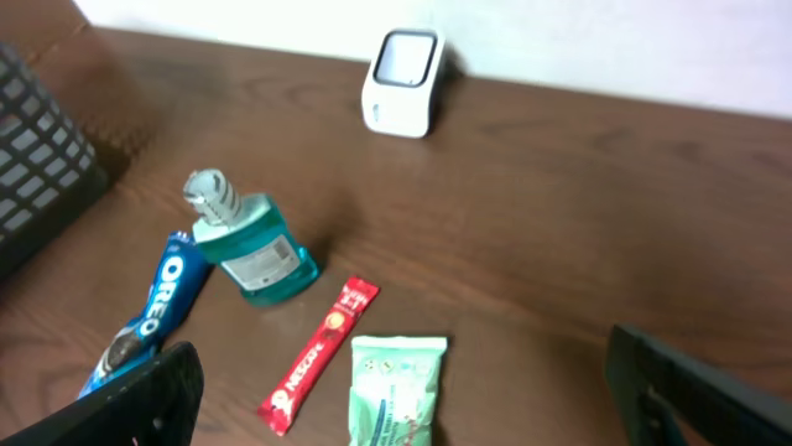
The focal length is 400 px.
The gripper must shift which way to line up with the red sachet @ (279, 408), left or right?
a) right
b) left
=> b
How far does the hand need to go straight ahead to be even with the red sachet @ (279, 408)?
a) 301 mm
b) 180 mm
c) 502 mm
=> b
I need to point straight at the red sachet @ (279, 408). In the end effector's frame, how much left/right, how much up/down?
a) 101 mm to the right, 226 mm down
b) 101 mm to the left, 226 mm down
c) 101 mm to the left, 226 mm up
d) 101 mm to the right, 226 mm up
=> b
